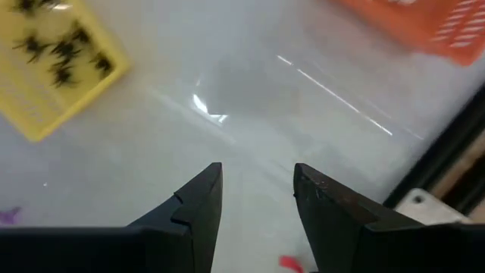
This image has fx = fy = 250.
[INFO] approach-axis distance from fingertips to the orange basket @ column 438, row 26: 16.0 cm.
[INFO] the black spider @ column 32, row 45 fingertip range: 28.9 cm.
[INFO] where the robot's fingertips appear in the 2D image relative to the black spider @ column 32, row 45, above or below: Below.
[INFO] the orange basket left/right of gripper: Right.
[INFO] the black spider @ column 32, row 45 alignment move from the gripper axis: Left by 22.5 cm, then up by 5.4 cm.
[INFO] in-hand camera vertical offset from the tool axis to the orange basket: Up by 7.2 cm.
